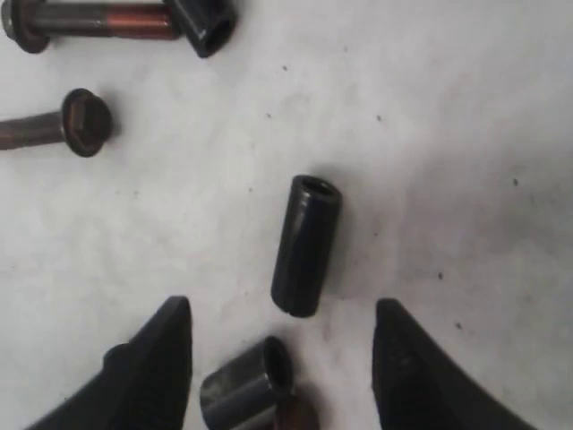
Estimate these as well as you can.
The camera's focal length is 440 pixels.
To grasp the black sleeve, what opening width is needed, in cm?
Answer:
1.6 cm
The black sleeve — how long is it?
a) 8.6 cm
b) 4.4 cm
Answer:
b) 4.4 cm
